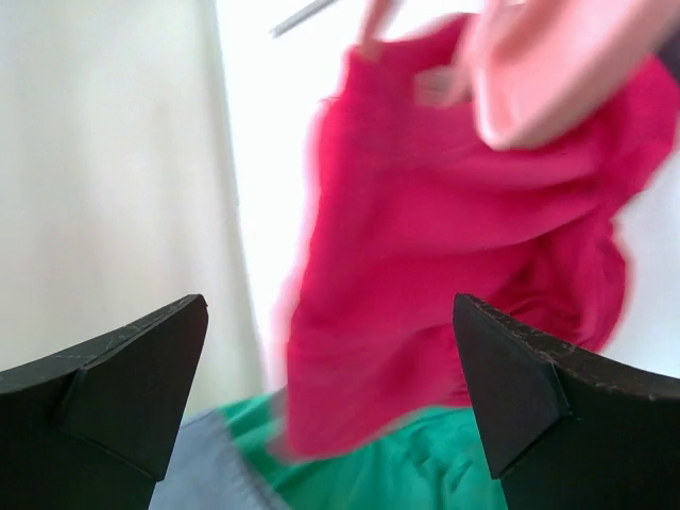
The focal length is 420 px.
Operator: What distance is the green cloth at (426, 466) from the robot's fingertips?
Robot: 39.4 cm
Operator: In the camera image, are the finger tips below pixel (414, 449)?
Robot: no
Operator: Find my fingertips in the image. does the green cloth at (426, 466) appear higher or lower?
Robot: lower
